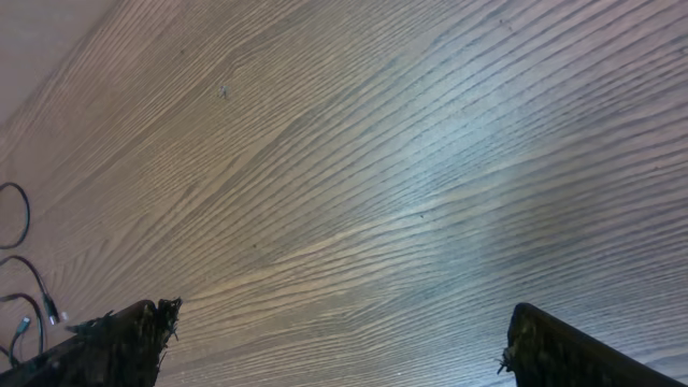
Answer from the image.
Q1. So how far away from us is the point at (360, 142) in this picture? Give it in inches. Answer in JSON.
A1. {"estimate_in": 12.6}

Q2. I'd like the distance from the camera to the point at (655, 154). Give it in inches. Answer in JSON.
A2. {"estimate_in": 9.3}

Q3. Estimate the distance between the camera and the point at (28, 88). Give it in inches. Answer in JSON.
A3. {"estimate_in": 20.2}

